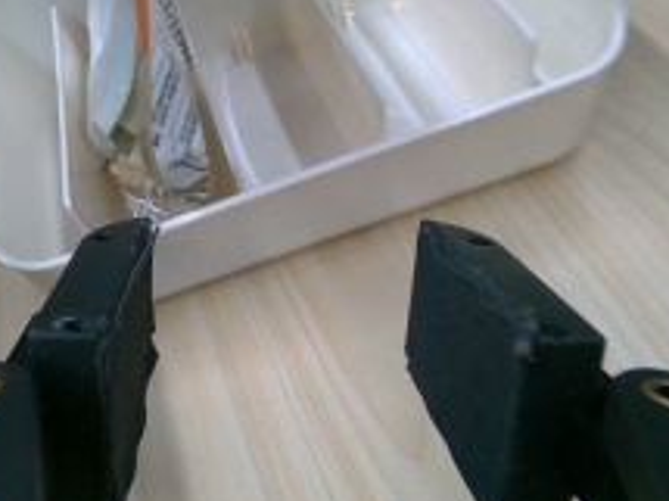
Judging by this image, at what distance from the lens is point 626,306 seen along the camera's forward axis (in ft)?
0.78

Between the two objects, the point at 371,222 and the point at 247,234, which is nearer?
the point at 247,234

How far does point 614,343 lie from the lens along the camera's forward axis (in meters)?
0.23

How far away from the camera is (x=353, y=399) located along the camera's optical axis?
228 millimetres

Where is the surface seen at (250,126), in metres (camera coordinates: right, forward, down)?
(-0.039, 0.304, -0.057)

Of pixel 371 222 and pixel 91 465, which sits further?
pixel 371 222

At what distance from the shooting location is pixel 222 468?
21.9cm

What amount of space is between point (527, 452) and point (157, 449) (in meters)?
0.17

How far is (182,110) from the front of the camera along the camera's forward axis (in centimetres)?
22.9

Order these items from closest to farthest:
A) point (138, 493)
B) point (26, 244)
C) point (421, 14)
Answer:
point (138, 493)
point (26, 244)
point (421, 14)

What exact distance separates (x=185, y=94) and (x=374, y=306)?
0.10 meters

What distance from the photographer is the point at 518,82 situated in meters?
0.25

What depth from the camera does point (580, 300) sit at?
0.791 ft

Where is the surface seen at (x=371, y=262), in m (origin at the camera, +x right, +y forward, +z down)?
(0.013, 0.259, 0.004)

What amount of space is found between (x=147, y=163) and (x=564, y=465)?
17.6 centimetres

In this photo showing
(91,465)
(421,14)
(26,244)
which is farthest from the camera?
(421,14)

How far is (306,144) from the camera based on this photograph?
0.29 m

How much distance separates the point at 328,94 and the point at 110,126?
0.334 feet

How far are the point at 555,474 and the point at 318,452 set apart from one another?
14.4 cm

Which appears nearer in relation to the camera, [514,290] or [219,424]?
[514,290]

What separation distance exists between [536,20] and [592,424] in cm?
23.4

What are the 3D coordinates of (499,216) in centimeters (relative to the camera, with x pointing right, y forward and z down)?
(5.9, 26.4, -1.3)

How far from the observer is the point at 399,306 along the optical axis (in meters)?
0.25
